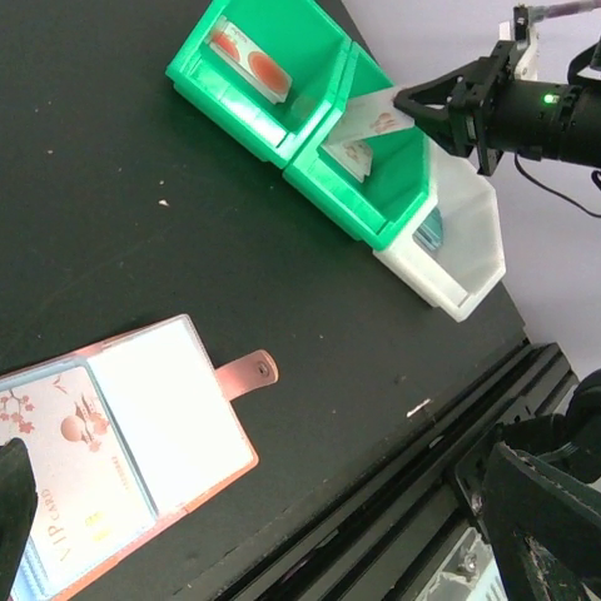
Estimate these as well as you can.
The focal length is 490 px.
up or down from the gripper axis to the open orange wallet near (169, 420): down
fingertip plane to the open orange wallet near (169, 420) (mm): 139
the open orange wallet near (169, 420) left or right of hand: left
